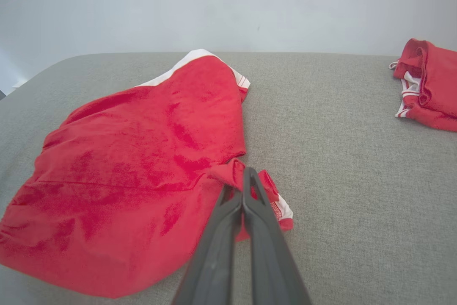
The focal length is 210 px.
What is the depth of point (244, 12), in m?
0.51
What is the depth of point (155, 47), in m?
0.63
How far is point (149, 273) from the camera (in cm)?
15.8
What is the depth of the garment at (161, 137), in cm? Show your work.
Real size: about 28.8 cm
Endpoints: (53, 284), (220, 59)
Size in pixels = sqrt((220 - 53)^2 + (284 - 59)^2) = 280 px
Depth = focal length * real size / size in pixels = 210 * 28.8 / 280 = 21.6 cm
